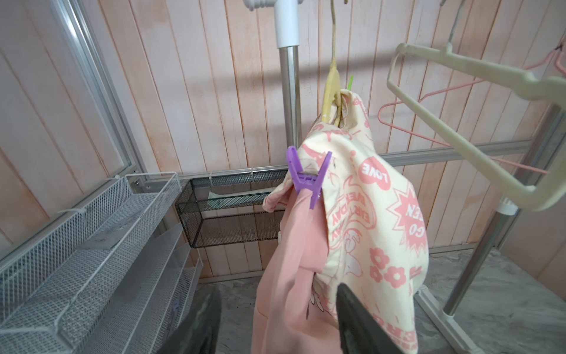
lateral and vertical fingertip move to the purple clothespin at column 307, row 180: right: 2 cm, up: 3 cm
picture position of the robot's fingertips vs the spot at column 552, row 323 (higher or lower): higher
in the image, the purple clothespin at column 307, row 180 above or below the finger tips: above
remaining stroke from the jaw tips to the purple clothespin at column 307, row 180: 6 cm
